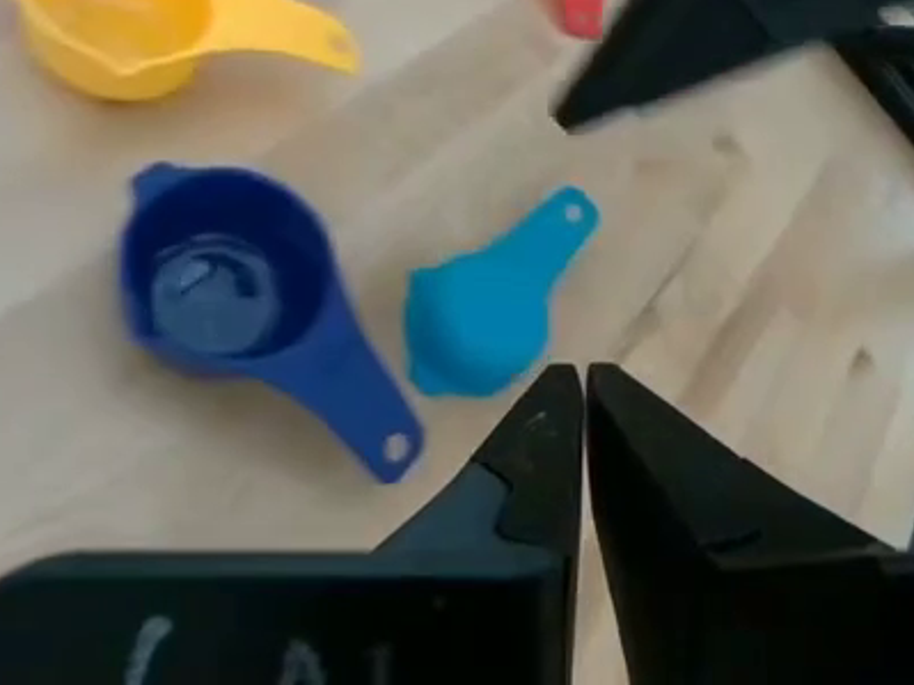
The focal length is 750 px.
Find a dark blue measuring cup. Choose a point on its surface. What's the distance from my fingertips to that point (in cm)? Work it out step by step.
Where the fingertips would meet: at (586, 409), depth: about 11.0 cm
Dark blue measuring cup: at (239, 310), depth: about 30.1 cm
Forward = object depth - fingertip depth = 30.1 - 11.0 = 19.1 cm
Right of the fingertips: about -12.3 cm
Down from the fingertips: about -0.6 cm
Total distance = sqrt(forward^2 + right^2 + down^2) = sqrt(19.1^2 + (-12.3)^2 + (-0.6)^2) = 22.7 cm
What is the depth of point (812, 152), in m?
0.571
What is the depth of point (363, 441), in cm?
27.6
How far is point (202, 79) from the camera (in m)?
0.335
